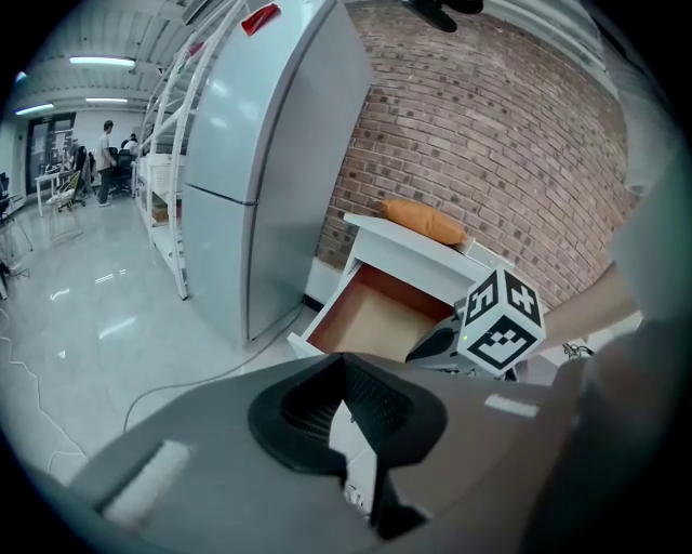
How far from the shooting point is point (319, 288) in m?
1.110

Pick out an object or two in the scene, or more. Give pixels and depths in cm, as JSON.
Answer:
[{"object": "open drawer", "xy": [374, 314], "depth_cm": 44.6}, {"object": "tall grey fridge", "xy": [269, 163], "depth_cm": 40.2}]

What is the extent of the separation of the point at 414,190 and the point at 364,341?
753 millimetres

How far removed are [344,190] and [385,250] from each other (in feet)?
2.268

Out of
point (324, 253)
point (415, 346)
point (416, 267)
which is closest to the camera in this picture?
point (415, 346)

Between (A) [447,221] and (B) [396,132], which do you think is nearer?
(A) [447,221]

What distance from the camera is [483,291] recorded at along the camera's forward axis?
144 millimetres

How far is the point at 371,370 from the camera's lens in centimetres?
8.0

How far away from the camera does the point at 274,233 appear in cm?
58.2

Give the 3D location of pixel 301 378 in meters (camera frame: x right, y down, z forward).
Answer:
(-0.020, 0.051, 0.071)

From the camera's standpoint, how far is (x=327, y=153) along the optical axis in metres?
0.616

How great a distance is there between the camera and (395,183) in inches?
30.00

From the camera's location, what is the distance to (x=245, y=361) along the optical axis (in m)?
0.689

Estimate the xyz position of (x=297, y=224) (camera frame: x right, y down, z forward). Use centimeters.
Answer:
(-19.6, -22.3, 70.0)

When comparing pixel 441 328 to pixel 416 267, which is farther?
pixel 416 267

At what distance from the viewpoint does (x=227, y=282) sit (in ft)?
1.784

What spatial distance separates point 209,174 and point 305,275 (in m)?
0.744
